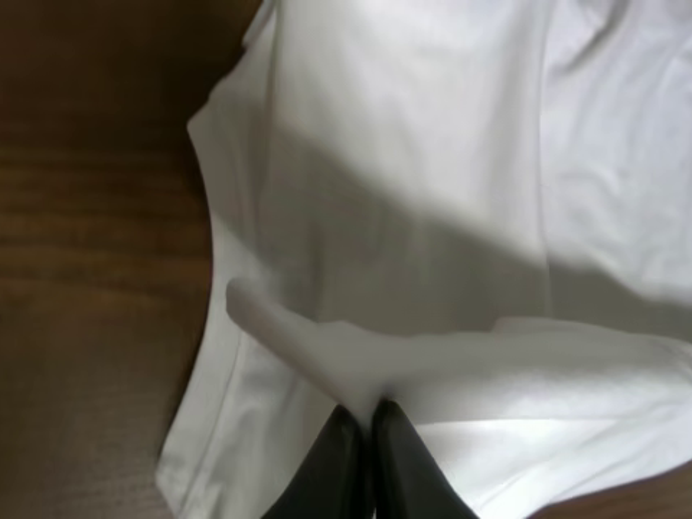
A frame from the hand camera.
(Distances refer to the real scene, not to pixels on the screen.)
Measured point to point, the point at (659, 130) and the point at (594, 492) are 0.229 m apart.
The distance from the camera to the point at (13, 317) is 0.194 m.
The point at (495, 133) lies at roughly 0.260 m from the camera.
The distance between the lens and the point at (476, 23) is 0.263 m.
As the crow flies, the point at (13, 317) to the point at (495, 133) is 0.247 m.
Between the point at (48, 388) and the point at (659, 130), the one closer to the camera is the point at (48, 388).
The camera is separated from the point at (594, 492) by 0.260 m.
